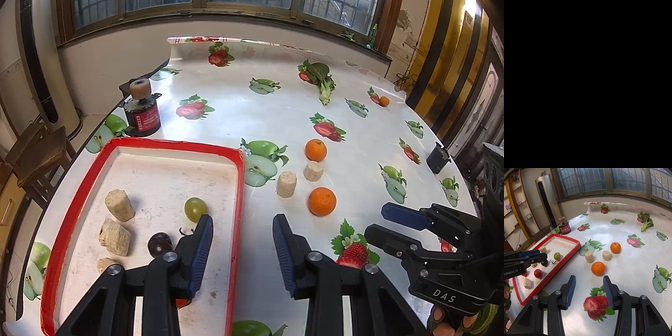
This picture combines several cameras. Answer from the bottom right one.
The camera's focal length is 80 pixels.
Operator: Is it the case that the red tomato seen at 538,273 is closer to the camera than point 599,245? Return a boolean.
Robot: true
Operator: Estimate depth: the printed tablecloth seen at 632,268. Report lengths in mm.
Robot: The depth is 196 millimeters.
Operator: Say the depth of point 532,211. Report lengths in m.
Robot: 1.52 meters from the camera.
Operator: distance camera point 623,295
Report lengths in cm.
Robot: I'd say 7 centimeters.
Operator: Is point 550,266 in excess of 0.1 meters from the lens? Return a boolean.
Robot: true
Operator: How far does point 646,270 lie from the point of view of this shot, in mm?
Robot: It's about 178 millimeters away.
